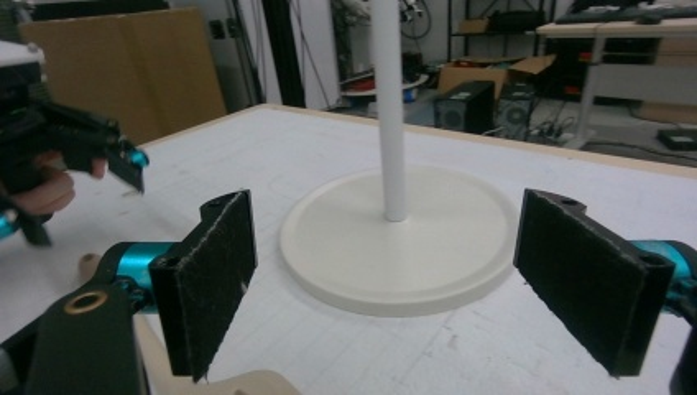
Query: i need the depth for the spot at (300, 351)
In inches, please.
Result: Close to 8.7 inches.
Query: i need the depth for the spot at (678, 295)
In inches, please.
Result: Close to 2.6 inches.
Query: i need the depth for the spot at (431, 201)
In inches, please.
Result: Close to 13.1 inches.
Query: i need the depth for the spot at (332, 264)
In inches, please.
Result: Close to 10.7 inches.
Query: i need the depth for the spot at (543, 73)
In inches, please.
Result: Close to 96.8 inches.
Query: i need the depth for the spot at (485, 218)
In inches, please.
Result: Close to 11.8 inches.
